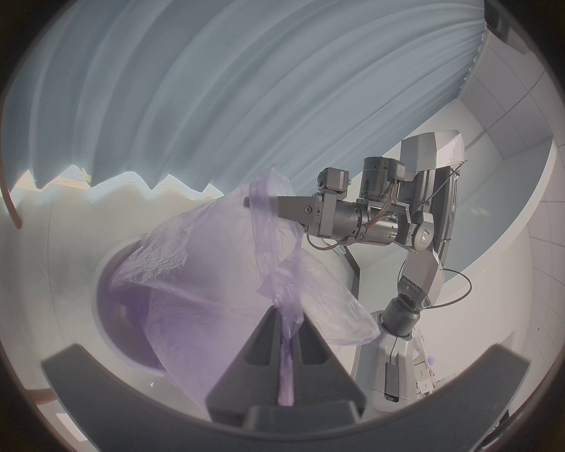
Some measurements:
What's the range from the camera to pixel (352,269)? Somewhere near 1.859m.
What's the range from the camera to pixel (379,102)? Somewhere near 0.657m.
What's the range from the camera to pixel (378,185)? Somewhere near 0.169m.
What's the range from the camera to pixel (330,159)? Somewhere near 1.017m.
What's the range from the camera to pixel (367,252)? Somewhere near 1.788m.
